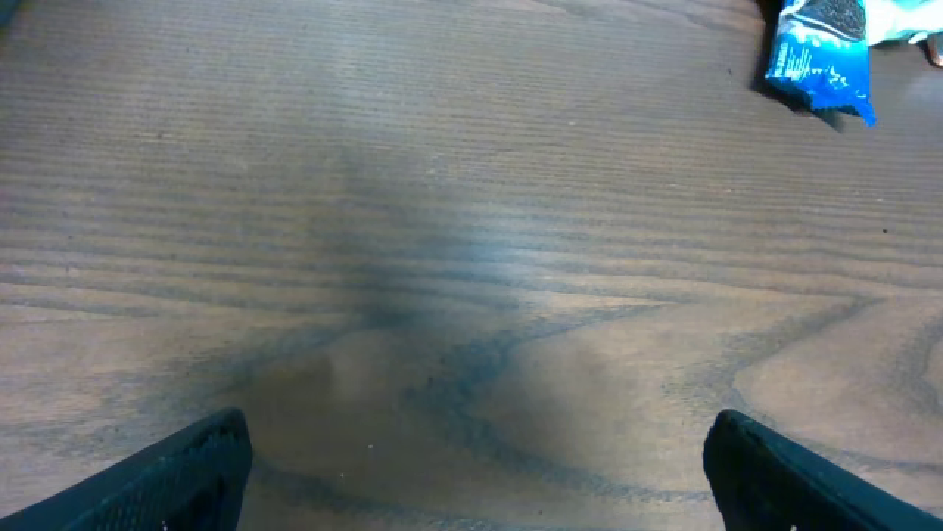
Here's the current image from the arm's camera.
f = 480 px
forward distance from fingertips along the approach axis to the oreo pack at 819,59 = 0.216 meters
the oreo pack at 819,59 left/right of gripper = right
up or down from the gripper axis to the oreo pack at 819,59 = up
